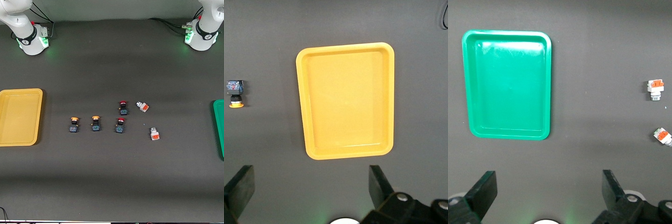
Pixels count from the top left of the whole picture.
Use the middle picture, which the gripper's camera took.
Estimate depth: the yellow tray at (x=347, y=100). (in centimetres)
58.1 centimetres
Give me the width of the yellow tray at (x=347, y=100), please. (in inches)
10.5 inches
